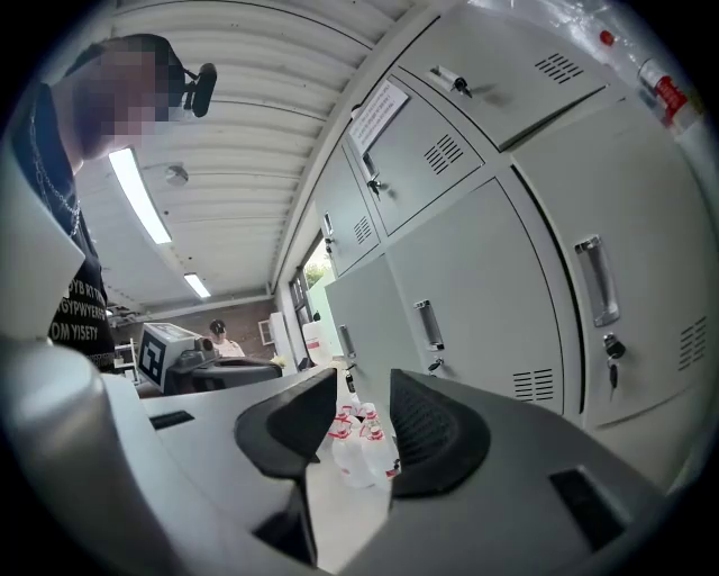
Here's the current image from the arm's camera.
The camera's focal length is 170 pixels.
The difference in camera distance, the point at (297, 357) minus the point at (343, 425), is 9 ft.
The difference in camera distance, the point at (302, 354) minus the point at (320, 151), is 9 ft.
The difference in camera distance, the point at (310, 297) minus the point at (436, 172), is 10 ft.
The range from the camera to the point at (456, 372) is 1 ft.
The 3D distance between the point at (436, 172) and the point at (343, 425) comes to 5 ft.
